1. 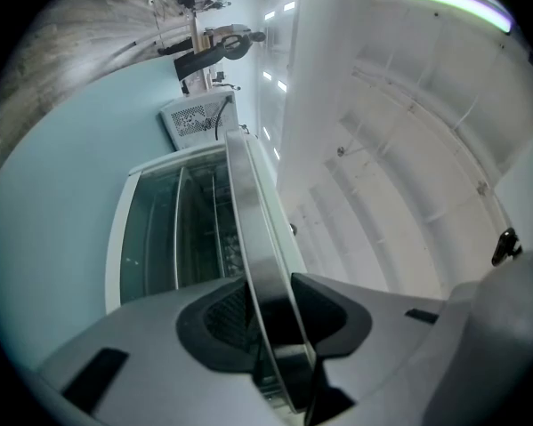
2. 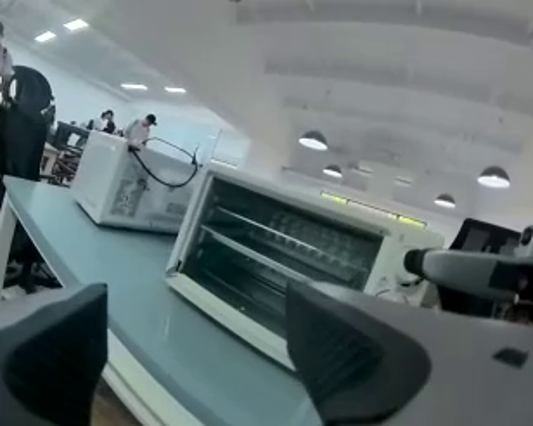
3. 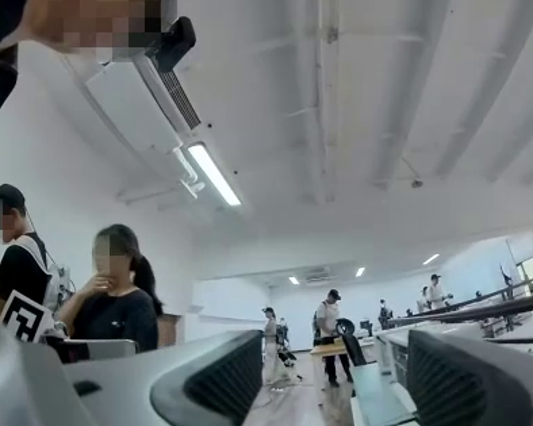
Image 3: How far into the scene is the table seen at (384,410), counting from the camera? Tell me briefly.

Approximately 1.5 ft.

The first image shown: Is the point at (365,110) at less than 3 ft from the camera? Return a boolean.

false

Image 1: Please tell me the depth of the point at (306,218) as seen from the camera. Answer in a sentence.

The point at (306,218) sits about 18.4 ft away.

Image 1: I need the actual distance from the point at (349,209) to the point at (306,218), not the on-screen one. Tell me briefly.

Roughly 7.7 ft in a straight line.

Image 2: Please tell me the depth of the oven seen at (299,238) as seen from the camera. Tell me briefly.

Somewhere near 1.6 ft.

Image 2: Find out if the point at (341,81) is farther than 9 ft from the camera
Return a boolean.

true

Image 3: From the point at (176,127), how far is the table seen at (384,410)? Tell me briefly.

Straight line: 8.2 ft.

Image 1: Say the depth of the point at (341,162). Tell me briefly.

10.5 ft, roughly.

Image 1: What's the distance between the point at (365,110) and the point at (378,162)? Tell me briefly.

~3.6 ft

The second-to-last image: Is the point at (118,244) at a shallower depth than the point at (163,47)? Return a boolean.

true

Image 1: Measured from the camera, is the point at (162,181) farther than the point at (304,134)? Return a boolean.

false

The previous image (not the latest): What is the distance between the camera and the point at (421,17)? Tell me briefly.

Roughly 8.6 ft.

